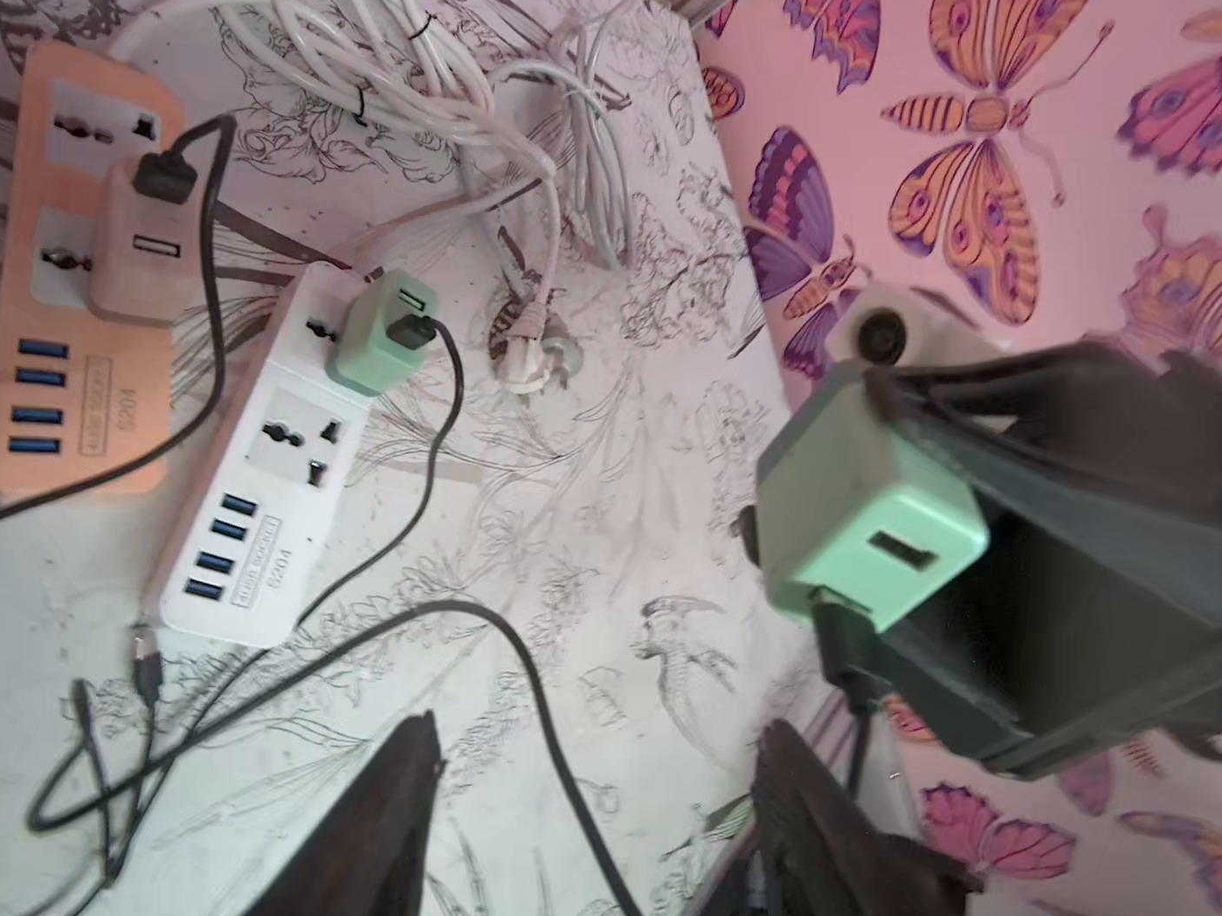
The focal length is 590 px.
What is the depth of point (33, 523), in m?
0.21
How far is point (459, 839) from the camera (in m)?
0.30
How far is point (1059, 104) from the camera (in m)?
0.51
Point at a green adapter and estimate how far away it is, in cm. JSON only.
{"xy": [385, 334], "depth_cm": 24.3}
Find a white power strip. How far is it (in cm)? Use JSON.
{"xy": [228, 585], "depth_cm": 22.8}
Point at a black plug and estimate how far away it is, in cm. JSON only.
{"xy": [164, 177], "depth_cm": 18.2}
